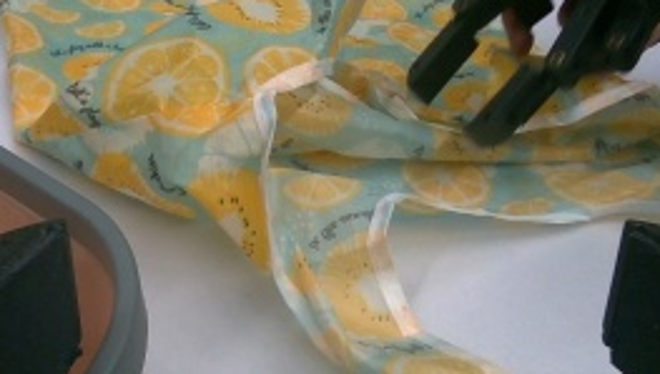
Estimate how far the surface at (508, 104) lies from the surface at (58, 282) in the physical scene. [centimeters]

Approx. 21.0 cm.

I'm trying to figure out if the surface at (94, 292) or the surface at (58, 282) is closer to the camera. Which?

The surface at (58, 282).

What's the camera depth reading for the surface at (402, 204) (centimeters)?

Approx. 26.6 cm.

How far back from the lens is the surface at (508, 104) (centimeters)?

Approx. 24.4 cm.

